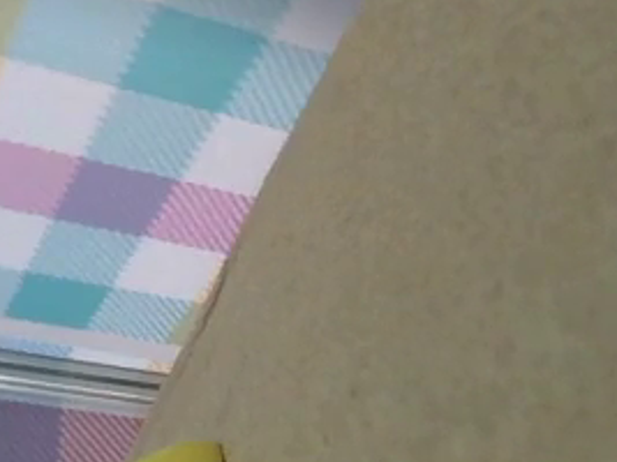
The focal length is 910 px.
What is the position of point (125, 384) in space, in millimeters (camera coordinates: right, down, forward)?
(-206, 171, 1024)

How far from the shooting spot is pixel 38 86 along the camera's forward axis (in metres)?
0.666

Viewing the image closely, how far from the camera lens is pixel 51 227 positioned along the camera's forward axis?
2.652 feet

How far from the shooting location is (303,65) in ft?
2.252

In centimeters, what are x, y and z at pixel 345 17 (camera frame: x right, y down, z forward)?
(2.6, -15.5, 65.3)

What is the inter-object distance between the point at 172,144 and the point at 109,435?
41.0 cm

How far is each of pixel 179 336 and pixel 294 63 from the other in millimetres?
407

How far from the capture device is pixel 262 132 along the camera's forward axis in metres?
0.742

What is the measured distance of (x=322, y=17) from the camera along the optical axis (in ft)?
2.132

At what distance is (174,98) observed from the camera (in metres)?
0.697

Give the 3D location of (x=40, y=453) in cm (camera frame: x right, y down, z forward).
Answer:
(-28.2, 23.3, 95.2)

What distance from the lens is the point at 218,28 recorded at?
0.645 m

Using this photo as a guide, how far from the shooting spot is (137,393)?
3.373ft

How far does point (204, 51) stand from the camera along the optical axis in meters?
0.662
